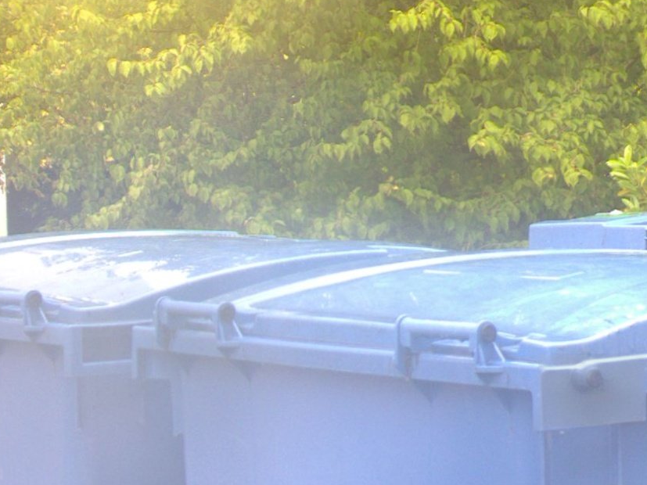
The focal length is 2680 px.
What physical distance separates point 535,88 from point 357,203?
93 cm

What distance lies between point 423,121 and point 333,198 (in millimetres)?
583

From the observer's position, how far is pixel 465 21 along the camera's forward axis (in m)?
9.69

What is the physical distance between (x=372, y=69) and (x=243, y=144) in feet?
2.55

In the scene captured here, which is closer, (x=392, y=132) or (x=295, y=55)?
(x=392, y=132)

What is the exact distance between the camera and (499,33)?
1072cm

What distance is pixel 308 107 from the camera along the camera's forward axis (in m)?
11.5

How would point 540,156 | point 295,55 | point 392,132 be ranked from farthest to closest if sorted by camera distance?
point 295,55
point 392,132
point 540,156

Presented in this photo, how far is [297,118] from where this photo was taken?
11.0 m

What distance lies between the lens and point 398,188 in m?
11.4

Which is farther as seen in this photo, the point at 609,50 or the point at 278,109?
the point at 278,109

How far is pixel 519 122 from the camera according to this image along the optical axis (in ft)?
32.1

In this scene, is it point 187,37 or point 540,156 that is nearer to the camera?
point 540,156

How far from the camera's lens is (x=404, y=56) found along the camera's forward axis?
400 inches

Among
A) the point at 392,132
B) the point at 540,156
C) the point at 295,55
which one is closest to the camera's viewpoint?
the point at 540,156

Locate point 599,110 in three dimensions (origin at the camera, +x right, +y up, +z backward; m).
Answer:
(1.01, 0.48, -9.81)

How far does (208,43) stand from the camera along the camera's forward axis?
10540mm

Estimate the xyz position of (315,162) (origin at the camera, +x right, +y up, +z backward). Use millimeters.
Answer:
(-32, 317, -10683)

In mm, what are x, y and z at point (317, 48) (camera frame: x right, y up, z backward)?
(-23, 753, -10502)

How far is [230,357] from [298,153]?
6392 millimetres

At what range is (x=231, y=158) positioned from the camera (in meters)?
11.0

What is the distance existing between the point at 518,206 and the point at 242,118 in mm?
1374

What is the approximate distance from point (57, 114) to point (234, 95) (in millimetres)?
1696
